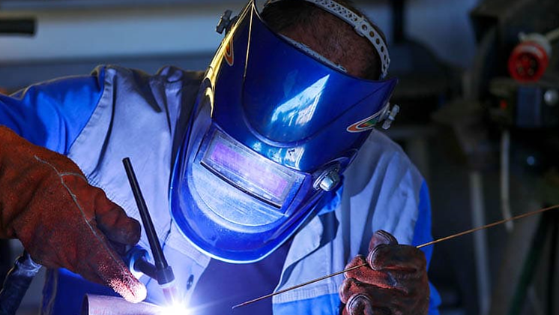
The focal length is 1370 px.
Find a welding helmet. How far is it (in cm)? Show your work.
Position in the image: (269, 137)
Endpoints: (204, 252), (341, 7)
Apparent size = sqrt((341 - 204)^2 + (252 - 7)^2) = 281 px
Actual size: about 33.7 cm
Distance = focal length * actual size / apparent size = 1370 * 33.7 / 281 = 164.3 cm
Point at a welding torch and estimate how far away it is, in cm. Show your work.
Position in the image: (141, 253)
Endpoints: (124, 157), (168, 303)
Apparent size = sqrt((168 - 124)^2 + (303 - 157)^2) = 152 px
Actual size: about 17.1 cm
Distance = focal length * actual size / apparent size = 1370 * 17.1 / 152 = 154.1 cm
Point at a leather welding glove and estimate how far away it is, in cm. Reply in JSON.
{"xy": [49, 210], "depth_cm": 151.7}
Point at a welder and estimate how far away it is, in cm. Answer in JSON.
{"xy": [202, 182], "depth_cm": 167.2}
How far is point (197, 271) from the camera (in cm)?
179.5
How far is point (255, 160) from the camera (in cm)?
162.8
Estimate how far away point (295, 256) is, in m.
1.83
